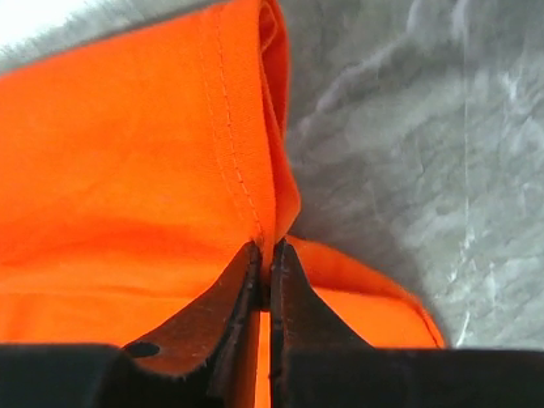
How far are the spot at (134, 164) and the spot at (175, 276) from each other? I need it in m. Round it. Number only.
0.05

Distance of the spot at (175, 276) from camera < 0.36 meters?
Yes.

please estimate depth for the spot at (434, 128)
I need it in m. Round it. Number only.
0.19

Estimate the true distance between the spot at (204, 144) and the spot at (385, 111). I need it in m. Round it. Number only.
0.07

how far between the spot at (58, 251) and the spot at (132, 187)
I need it in m. Round it. Number only.
0.05

From this vantage point, how far off is the spot at (204, 144)? I need it in m. Round it. Number only.
0.19

